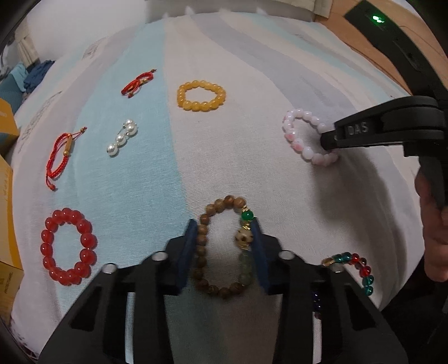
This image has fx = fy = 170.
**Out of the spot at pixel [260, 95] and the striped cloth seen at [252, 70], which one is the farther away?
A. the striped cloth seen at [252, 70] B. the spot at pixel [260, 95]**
A

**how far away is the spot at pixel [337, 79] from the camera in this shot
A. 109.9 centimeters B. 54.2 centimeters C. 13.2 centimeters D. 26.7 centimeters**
D

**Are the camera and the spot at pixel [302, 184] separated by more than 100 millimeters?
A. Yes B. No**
A

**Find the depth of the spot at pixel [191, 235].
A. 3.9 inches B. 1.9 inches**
A

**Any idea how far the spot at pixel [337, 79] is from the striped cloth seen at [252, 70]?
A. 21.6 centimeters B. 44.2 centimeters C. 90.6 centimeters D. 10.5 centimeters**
A

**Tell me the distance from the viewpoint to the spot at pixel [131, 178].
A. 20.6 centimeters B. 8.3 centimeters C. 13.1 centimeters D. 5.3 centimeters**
C

